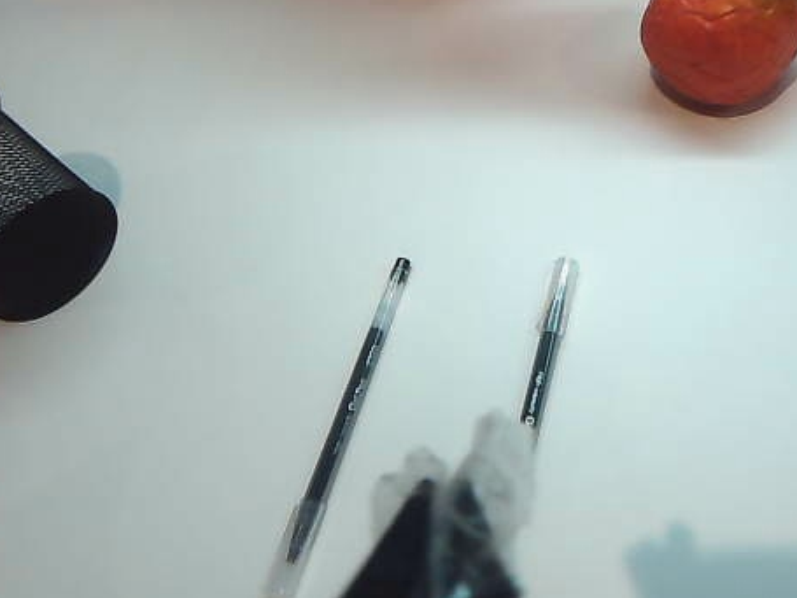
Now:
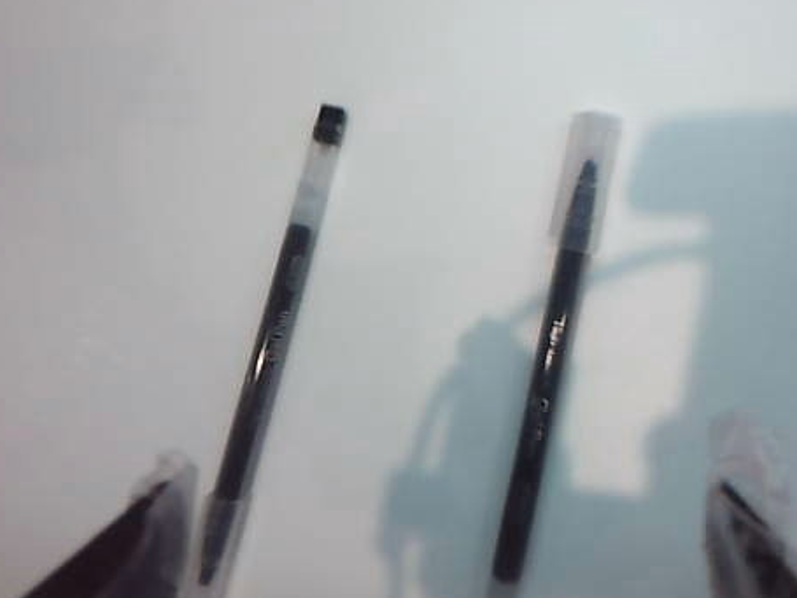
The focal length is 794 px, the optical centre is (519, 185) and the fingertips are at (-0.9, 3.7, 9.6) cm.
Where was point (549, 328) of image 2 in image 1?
[535, 376]
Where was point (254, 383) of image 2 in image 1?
[340, 424]
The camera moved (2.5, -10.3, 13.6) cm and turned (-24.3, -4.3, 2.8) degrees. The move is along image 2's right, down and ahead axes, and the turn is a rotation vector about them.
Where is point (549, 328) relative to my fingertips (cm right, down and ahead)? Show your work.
Same point in image 1: (535, 376)
Lens distortion: small
With the camera's turn undone = (535, 376) rotated by (24.3, 4.3, -2.8) degrees = (596, 31)
Disparity in y = 31 - 328 = -297 px
Pixels from centre = 31 - 185 = -154 px
Depth = (focal length × move down - pixels from centre × move ahead) / disparity = (794 × (-10.3) - (-154) × 13.6) / (-297) = (-8178.2 - (-2094.4)) / (-297) = -6083.8 / (-297) = 20.5 cm
Right of the camera = (x - centre x) × depth / focal length = (549 - 519) × 20.5 / 794 = 0.8 cm
Down from the camera = (y - centre y) × depth / focal length = (328 - 185) × 20.5 / 794 = 3.7 cm
From the fingertips = (right, down, depth) - fingertips = (0.8, 3.7, 20.5) - (-0.9, 3.7, 9.6) = (1.7, 0.0, 10.9) cm
If I closed now, would that point be between the fingertips? no
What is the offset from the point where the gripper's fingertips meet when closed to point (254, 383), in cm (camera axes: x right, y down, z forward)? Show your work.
Same point in image 1: (340, 424)
Lens distortion: small
With the camera's turn undone = (340, 424) rotated by (24.3, 4.3, -2.8) degrees = (411, 86)
Disparity in y = 86 - 383 = -297 px
Pixels from centre = 86 - 185 = -99 px
Depth = (focal length × move down - pixels from centre × move ahead) / disparity = (794 × (-10.3) - (-99) × 13.6) / (-297) = (-8178.2 - (-1346.4)) / (-297) = -6831.8 / (-297) = 23.0 cm
Right of the camera = (x - centre x) × depth / focal length = (254 - 519) × 23.0 / 794 = -7.7 cm
Down from the camera = (y - centre y) × depth / focal length = (383 - 185) × 23.0 / 794 = 5.7 cm
From the fingertips = (right, down, depth) - fingertips = (-7.7, 5.7, 23.0) - (-0.9, 3.7, 9.6) = (-6.8, 2.0, 13.4) cm
If I closed now, would that point be between the fingertips? no
